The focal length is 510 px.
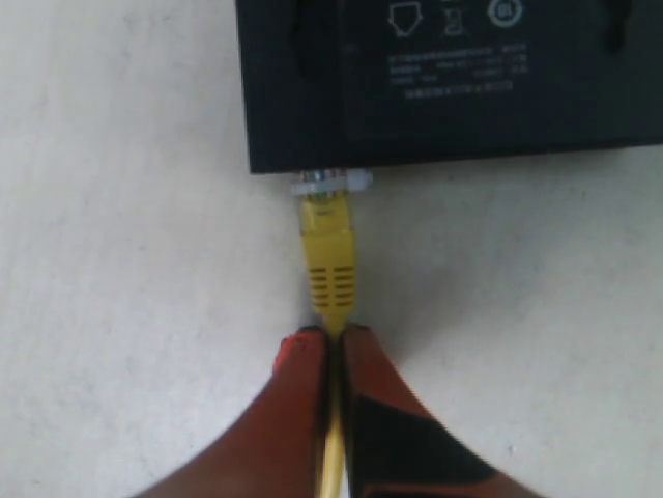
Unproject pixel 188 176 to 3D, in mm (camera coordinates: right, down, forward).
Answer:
(-34, -12, 124)

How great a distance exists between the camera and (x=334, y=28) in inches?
3.64

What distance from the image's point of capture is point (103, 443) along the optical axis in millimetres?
132

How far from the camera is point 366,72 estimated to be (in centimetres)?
9.2

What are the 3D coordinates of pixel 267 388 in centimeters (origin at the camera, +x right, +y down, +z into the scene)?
(-1.1, 2.8, 8.7)

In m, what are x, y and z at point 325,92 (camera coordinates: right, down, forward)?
(-0.001, -0.024, 0.093)

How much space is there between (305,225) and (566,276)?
0.06m

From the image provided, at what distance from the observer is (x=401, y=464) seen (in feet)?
0.22

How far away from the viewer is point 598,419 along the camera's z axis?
122 millimetres

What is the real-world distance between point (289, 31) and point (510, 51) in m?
0.04

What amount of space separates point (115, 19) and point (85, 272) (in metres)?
0.06

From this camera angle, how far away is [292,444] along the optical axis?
71 mm

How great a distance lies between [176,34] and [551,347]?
0.12 meters

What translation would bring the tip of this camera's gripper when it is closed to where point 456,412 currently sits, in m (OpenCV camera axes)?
(0.029, 0.013, 0.005)

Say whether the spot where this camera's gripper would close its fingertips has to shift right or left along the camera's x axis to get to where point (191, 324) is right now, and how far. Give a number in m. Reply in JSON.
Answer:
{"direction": "left", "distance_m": 0.036}

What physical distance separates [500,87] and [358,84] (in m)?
0.03

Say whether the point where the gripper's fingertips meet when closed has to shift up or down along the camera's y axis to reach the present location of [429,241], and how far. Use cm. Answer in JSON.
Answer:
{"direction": "up", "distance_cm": 2.8}

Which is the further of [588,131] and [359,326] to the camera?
[359,326]

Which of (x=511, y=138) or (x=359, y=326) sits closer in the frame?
(x=511, y=138)

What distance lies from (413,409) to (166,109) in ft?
0.29

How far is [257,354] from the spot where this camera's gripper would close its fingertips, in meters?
0.02

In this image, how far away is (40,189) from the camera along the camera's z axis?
12.7cm

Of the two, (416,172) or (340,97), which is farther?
(416,172)

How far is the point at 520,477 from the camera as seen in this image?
125 millimetres

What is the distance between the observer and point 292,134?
0.310 ft
